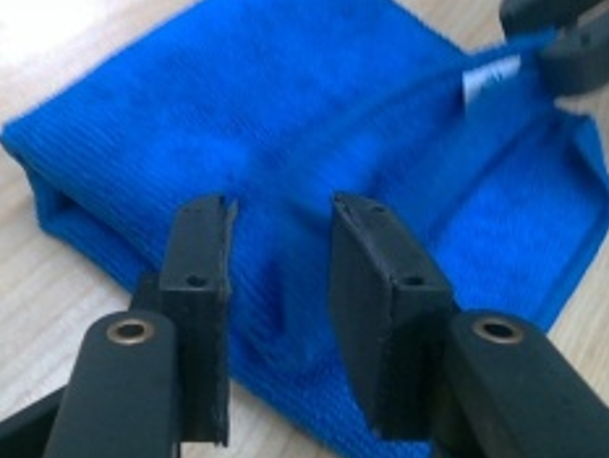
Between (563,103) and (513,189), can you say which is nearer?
(513,189)

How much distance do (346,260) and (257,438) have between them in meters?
0.069

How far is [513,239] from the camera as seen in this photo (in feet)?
0.607

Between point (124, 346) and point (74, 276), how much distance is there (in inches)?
3.84

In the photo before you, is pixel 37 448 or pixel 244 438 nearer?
pixel 37 448

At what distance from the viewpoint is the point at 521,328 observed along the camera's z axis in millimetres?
75

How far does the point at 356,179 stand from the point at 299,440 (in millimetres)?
72

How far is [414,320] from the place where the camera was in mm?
78

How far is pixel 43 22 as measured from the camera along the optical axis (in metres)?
0.202

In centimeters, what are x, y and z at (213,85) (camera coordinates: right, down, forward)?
(-2.7, -4.3, 16.5)

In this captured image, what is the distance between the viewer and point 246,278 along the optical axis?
0.417 ft

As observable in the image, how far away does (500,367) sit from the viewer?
0.221ft

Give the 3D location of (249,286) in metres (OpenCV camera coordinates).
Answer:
(-0.013, 0.013, 0.127)

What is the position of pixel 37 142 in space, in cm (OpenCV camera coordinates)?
(-6.8, -2.2, 13.6)

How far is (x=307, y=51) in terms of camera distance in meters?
0.191

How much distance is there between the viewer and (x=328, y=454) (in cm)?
14.4

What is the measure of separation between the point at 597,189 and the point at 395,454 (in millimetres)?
119

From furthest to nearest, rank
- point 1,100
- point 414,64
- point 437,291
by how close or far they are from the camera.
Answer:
point 414,64 → point 1,100 → point 437,291

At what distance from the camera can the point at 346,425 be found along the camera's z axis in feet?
0.452

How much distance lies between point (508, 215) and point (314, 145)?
0.068m

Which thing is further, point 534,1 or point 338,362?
point 534,1

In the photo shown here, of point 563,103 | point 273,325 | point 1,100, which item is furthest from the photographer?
point 563,103
